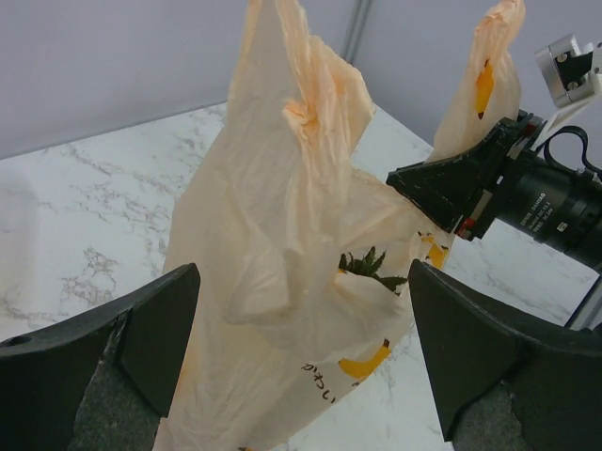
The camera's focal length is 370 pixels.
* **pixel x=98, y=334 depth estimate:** 79 mm
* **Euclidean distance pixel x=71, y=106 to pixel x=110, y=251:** 274 mm
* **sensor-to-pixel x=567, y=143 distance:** 651 mm
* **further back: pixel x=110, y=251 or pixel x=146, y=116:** Pixel x=146, y=116
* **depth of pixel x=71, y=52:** 535 mm
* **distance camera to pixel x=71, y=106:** 587 mm
